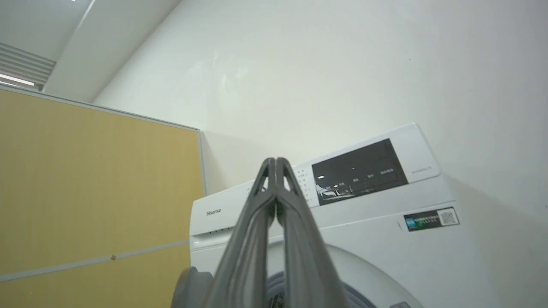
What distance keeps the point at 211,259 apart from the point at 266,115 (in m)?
0.686

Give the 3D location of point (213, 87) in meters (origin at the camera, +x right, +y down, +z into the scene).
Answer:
(-0.359, -0.396, 1.258)

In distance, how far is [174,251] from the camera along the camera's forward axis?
1.020 metres

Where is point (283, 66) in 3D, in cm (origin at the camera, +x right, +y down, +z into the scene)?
(5.1, -42.0, 101.6)

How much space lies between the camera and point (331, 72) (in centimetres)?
88.8

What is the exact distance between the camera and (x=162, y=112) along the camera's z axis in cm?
150.6

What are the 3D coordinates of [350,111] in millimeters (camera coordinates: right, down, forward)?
(307, -165, 826)

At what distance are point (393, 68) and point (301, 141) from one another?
44.4 cm

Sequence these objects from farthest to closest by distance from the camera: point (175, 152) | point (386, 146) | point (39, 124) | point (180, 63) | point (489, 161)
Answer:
point (180, 63) > point (175, 152) > point (39, 124) > point (489, 161) > point (386, 146)

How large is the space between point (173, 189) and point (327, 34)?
1063 mm

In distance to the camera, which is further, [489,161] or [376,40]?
[376,40]

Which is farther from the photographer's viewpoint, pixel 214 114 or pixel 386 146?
pixel 214 114

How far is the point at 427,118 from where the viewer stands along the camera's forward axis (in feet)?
2.268

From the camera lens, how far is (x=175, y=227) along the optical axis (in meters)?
1.049

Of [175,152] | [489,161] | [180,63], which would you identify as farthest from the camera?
[180,63]

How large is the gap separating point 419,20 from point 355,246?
84.5 cm

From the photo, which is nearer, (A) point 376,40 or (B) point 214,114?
(A) point 376,40

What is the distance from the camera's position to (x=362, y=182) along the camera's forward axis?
379 mm

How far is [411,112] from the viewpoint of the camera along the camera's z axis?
2.351 ft

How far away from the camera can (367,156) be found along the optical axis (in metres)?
0.385

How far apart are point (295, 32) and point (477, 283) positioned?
1.074m

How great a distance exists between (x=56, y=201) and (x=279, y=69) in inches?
41.51

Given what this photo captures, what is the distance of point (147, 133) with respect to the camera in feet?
3.490
